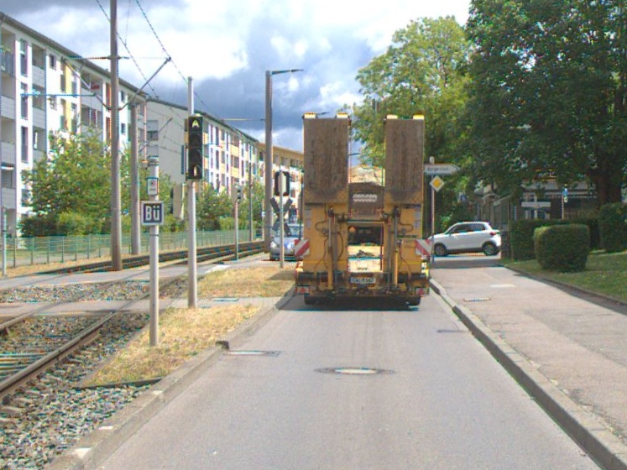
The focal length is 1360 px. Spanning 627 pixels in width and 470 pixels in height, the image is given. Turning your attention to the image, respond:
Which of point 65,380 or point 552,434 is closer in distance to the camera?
point 552,434

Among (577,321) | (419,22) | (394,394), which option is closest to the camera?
(394,394)

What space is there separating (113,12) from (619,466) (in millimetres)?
39956

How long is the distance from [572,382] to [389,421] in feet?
8.26

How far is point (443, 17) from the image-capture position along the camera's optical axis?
76.7m

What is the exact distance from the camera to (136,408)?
1058 centimetres

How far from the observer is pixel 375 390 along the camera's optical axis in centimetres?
1289

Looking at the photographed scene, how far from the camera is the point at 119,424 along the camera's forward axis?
9774 millimetres

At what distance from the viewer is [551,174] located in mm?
56930

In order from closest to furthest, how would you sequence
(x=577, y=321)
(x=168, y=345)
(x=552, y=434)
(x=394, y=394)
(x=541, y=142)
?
(x=552, y=434), (x=394, y=394), (x=168, y=345), (x=577, y=321), (x=541, y=142)

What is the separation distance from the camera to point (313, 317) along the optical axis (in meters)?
23.0

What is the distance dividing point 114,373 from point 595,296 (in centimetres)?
1437

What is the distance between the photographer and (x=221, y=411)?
37.2ft

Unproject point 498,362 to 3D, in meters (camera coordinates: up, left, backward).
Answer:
(-1.41, -2.16, -15.77)

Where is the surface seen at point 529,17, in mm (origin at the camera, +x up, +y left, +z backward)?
(7577, -7861, -49073)

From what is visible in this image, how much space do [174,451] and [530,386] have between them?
500 centimetres

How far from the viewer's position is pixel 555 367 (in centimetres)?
1391

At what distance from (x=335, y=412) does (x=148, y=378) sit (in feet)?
7.62

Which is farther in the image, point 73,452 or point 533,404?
point 533,404

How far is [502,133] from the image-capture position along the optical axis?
1949 inches

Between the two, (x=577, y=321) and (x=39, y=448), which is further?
(x=577, y=321)

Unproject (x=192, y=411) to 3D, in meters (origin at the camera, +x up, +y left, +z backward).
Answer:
(-1.40, 1.01, -11.35)

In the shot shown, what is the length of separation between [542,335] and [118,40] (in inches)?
1231
